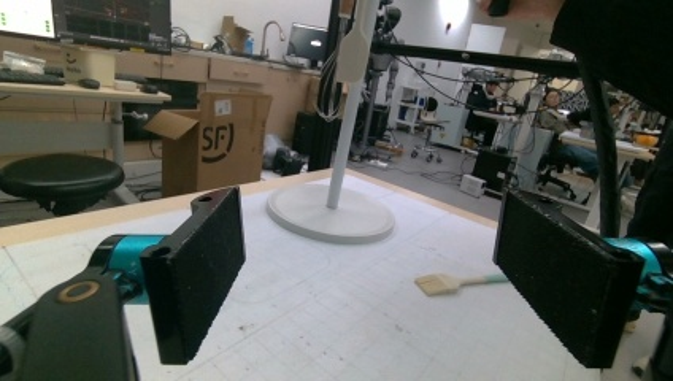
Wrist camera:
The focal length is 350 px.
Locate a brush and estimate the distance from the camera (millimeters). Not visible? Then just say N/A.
(x=453, y=283), 415 mm
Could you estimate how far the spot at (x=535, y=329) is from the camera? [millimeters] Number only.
362
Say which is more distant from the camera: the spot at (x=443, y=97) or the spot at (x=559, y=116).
spot at (x=443, y=97)
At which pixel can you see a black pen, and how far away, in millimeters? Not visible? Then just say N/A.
N/A
